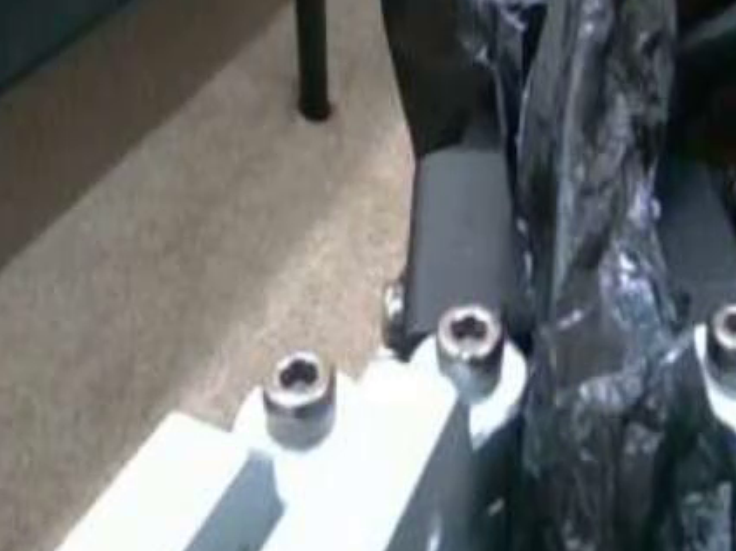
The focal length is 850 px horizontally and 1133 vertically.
Estimate the camera's range to the black liner at 597,89. Roughly is fine. approximately 10 centimetres
What is the distance between the camera and the surface at 609,337? Roughly is fine. approximately 9 centimetres
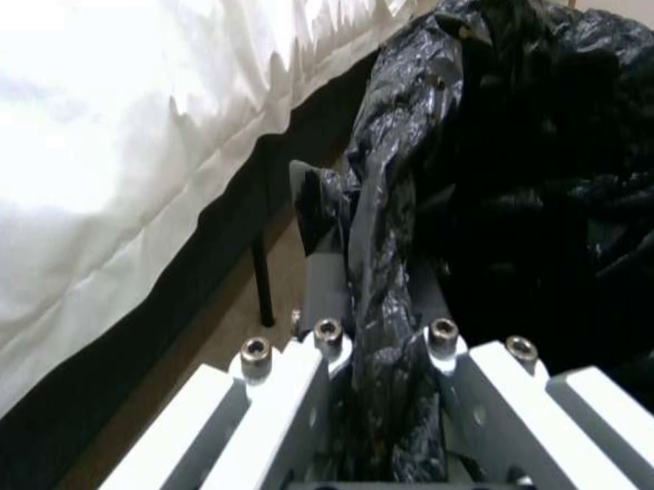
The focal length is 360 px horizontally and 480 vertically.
Estimate the camera's range to the surface at 21,300. Roughly is fine. approximately 22 centimetres
What is the distance between the camera and the bag at 537,131? Roughly is fine. approximately 16 centimetres
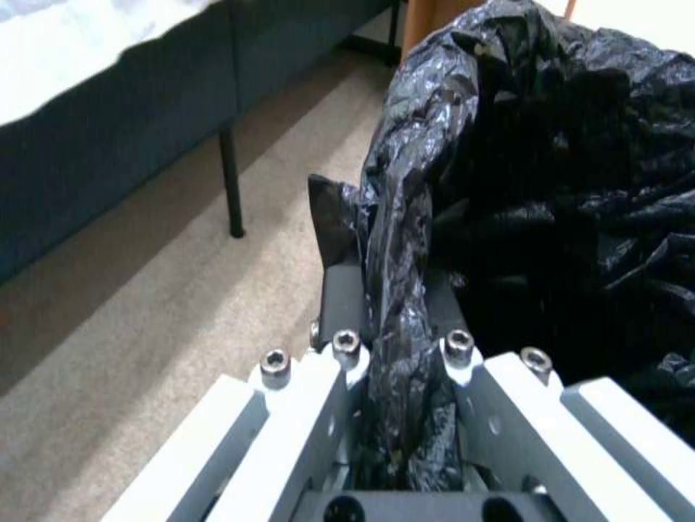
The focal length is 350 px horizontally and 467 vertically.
Estimate the camera's range to the crinkled black plastic bag at 549,167. Roughly is fine. approximately 17 centimetres
What is the distance between the camera and the surface at 81,109? Roughly is fine. approximately 32 centimetres
